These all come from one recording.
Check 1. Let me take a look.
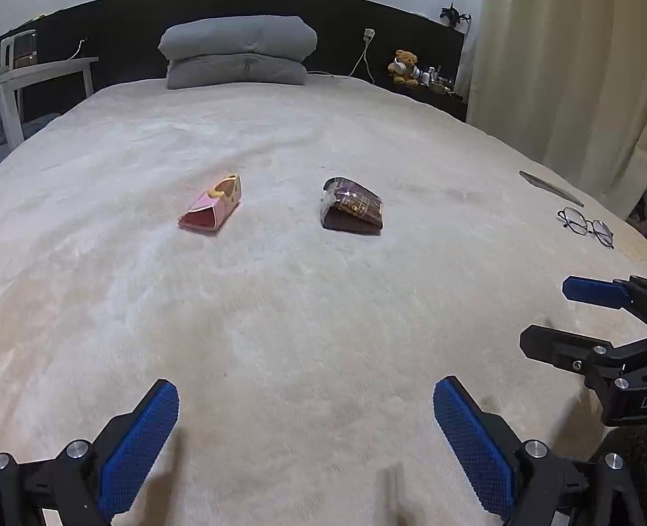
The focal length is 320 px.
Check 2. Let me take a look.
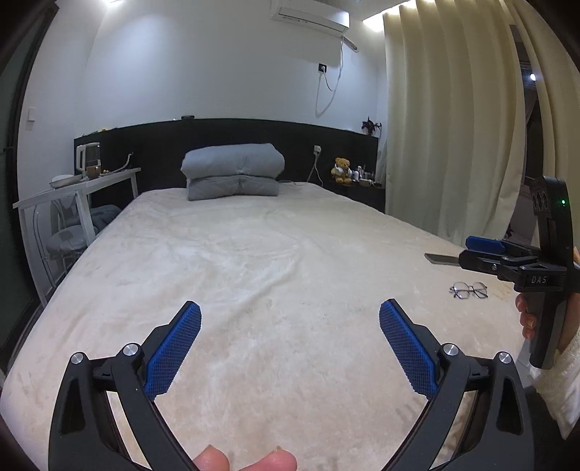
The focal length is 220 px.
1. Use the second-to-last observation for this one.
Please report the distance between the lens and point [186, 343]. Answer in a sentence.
That's 15.7 cm.
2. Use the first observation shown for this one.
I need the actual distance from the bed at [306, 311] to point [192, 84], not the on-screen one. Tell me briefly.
About 135.1 cm.
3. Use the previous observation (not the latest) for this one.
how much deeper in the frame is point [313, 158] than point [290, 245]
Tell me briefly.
Close to 14.4 cm.
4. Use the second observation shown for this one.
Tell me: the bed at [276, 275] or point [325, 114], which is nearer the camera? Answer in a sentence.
The bed at [276, 275] is nearer the lens.
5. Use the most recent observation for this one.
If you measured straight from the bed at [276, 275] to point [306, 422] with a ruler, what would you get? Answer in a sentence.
My estimate is 33.5 cm.
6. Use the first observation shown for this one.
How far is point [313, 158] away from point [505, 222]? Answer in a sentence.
The distance is about 25.3 cm.
